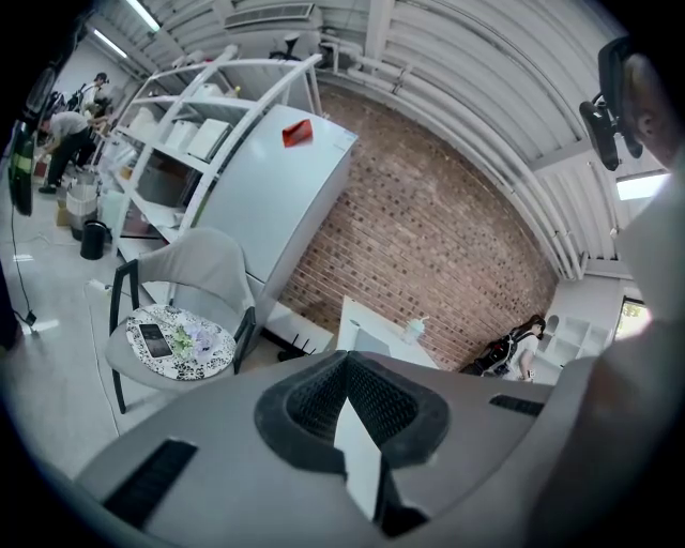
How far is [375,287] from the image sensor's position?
4.463 ft

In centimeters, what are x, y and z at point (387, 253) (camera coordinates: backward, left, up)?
(-133.5, -36.4, 15.8)

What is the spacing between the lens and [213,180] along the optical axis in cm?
64.1

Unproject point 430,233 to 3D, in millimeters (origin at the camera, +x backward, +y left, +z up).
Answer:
(-1327, -767, 339)

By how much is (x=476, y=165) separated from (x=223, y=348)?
8.133ft

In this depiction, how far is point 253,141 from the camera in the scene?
0.629 metres

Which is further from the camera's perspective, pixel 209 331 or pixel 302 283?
pixel 302 283

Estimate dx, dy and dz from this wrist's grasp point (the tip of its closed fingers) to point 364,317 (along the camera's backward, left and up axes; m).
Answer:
(-0.813, -0.107, -0.214)

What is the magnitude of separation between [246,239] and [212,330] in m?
0.424

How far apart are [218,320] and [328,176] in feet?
2.831

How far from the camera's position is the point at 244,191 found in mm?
659

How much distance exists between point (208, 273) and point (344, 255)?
95.6 centimetres

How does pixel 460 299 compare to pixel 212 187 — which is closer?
pixel 212 187

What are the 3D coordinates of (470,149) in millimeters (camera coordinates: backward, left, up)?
(-1090, -1201, 1176)

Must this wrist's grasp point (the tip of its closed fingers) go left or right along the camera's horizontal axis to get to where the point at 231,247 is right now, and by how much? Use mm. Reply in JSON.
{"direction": "left", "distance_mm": 521}

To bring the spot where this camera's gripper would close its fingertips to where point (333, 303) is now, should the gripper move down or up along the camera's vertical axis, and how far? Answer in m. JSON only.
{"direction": "down", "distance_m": 0.218}

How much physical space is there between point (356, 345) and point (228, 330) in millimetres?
606

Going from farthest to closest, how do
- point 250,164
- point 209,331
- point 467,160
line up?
point 467,160
point 250,164
point 209,331

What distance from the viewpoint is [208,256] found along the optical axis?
1.936 feet

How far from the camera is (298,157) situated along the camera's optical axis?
25.71 inches

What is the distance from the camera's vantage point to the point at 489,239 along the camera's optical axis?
1.346m

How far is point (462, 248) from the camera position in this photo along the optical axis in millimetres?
1348

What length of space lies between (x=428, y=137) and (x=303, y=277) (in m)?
1.831

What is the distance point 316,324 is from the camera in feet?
4.499

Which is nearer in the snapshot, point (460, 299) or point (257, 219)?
point (257, 219)

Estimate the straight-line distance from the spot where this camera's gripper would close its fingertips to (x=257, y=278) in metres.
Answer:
0.736

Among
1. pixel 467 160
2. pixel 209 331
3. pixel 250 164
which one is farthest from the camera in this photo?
pixel 467 160
